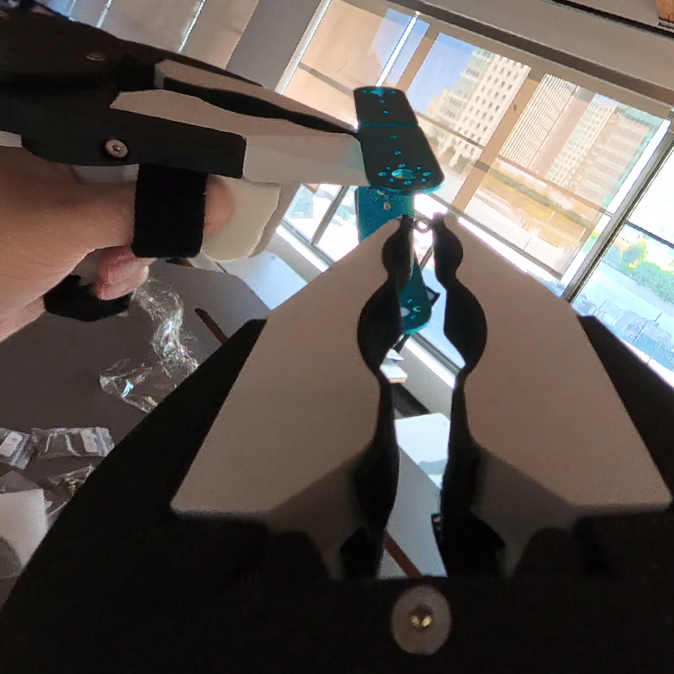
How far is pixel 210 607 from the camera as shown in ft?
0.194

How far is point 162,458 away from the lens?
0.079m

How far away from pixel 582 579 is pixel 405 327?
131 mm

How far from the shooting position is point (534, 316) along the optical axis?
9.1cm

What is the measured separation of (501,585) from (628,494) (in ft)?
0.073

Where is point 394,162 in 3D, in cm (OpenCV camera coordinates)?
(2.0, -6.0, 16.6)

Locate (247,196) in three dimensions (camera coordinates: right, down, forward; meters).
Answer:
(-0.031, -0.054, 0.193)

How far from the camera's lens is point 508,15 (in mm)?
3471

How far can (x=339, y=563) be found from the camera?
55.5 centimetres

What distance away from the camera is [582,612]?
51 mm

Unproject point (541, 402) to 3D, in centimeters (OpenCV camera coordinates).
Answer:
(3.2, 1.0, 7.6)

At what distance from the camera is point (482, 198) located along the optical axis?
385.9 centimetres

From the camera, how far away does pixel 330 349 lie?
91 millimetres

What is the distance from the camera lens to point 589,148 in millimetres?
3256
